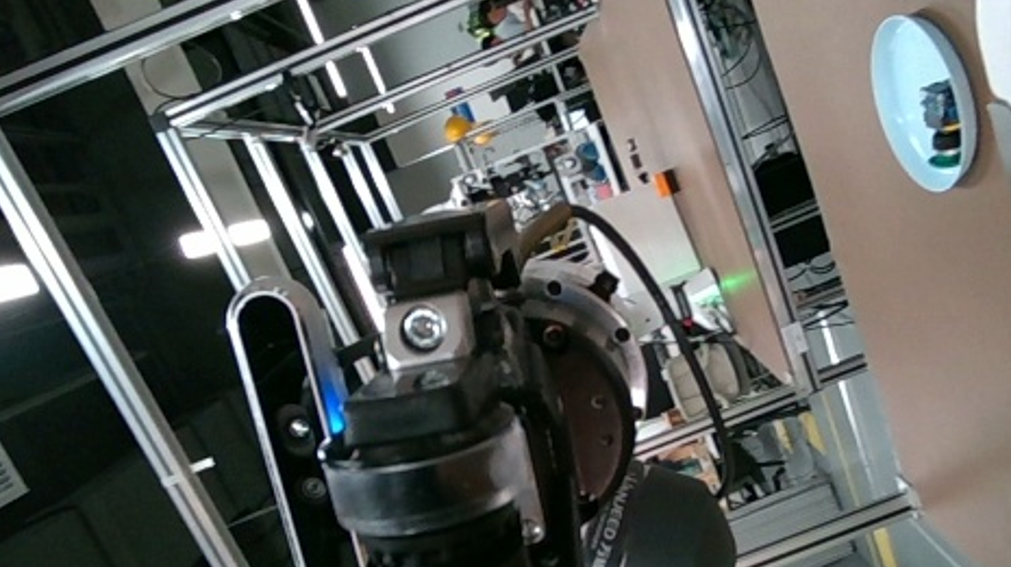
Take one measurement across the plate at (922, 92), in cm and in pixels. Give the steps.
Real span ≈ 17.7 cm
Edges: (899, 17), (951, 187)
Span in pixels = √((951 − 899)² + (187 − 17)²) = 178 px
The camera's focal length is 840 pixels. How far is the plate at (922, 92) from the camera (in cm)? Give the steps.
Distance from the camera = focal length × real span / span in pixels = 840 × 17.7 / 178 = 83.5 cm
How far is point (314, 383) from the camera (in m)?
0.299
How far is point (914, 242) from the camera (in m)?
1.048
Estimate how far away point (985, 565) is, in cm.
124.7
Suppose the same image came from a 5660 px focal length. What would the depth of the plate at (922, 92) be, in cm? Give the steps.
Distance from the camera = focal length × real span / span in pixels = 5660 × 17.7 / 178 = 562.8 cm
